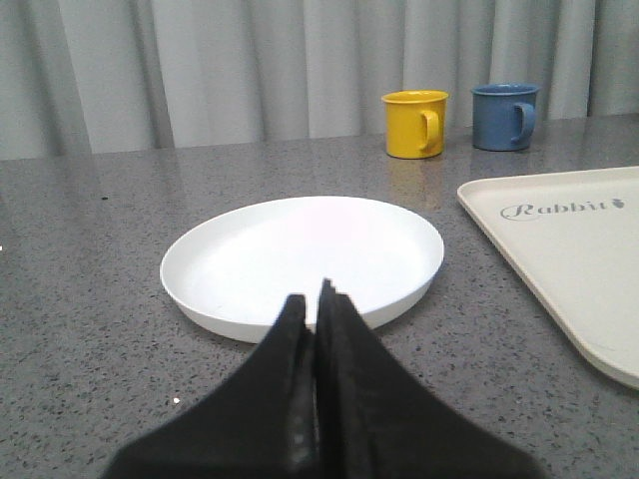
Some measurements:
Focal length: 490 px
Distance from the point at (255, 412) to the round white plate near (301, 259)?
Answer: 28.5 centimeters.
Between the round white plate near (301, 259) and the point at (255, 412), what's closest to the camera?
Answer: The point at (255, 412).
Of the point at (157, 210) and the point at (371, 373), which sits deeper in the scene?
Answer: The point at (157, 210).
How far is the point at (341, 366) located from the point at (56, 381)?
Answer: 22.4 centimeters.
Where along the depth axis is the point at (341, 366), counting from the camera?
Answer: 8.4 centimeters.
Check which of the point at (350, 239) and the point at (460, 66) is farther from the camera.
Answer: The point at (460, 66).
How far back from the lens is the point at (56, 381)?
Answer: 25.1 centimeters.
